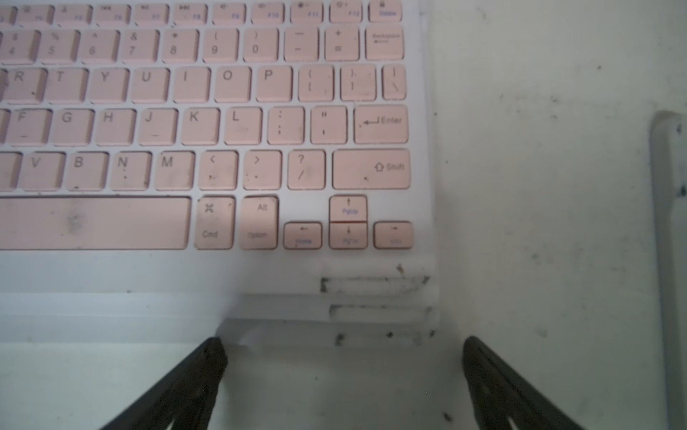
Q1. From this vantage point, how far off is the point at (x=157, y=362)?
A: 161 mm B: 95 mm C: 56 mm D: 33 mm
A1. B: 95 mm

Q2. what is distance of the point at (x=286, y=15) to the camera
A: 156 mm B: 73 mm C: 107 mm D: 50 mm
A2. C: 107 mm

Q3. At what distance from the camera does the point at (x=271, y=263) appear?
A: 93 mm B: 136 mm C: 43 mm D: 63 mm
A3. A: 93 mm

Q4. If you measured straight from the point at (x=587, y=386) to the point at (x=229, y=111) with a ruler, what would you get?
A: 382 mm B: 178 mm C: 822 mm
A4. B: 178 mm

Q5. Give the depth of the point at (x=587, y=386) relative to the camera.
A: 96 mm B: 325 mm C: 176 mm
A5. A: 96 mm

Q6. what depth is the point at (x=229, y=111) at
A: 175 mm B: 101 mm
A6. B: 101 mm

Q7. Let me know the depth of the point at (x=445, y=143).
A: 214 mm B: 111 mm
A7. B: 111 mm

